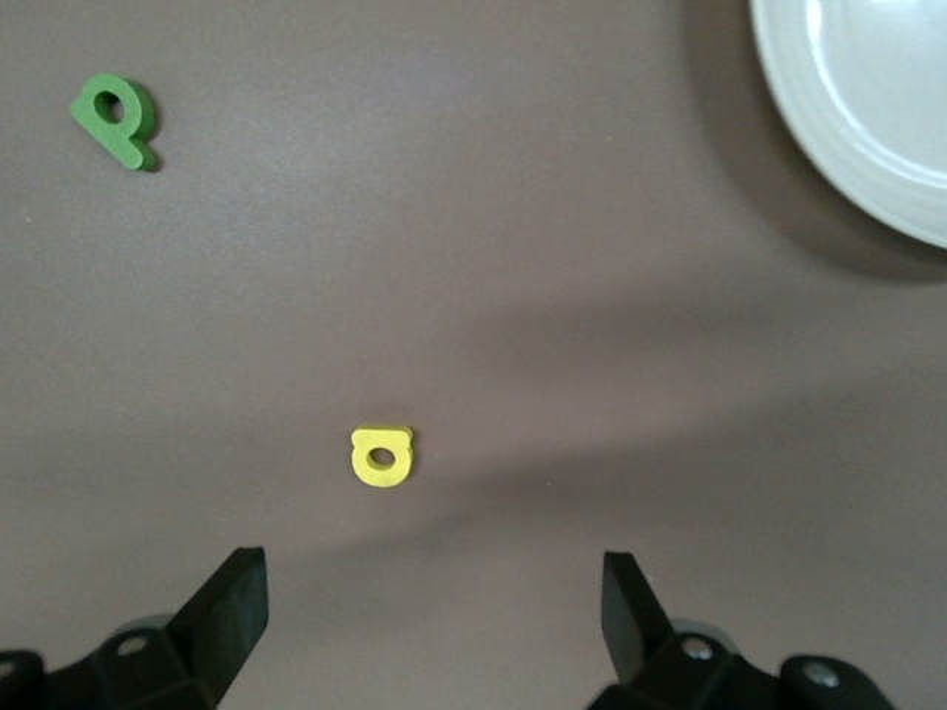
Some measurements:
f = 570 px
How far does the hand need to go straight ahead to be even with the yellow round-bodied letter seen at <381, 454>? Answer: 3.1 inches in the pointing direction.
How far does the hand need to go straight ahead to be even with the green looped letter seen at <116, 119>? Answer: 2.9 inches in the pointing direction.
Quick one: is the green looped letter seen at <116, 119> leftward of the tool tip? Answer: yes
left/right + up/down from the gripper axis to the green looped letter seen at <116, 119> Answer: It's 5.0 inches left and 5.7 inches up in the gripper's frame.
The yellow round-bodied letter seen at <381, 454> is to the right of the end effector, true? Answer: no
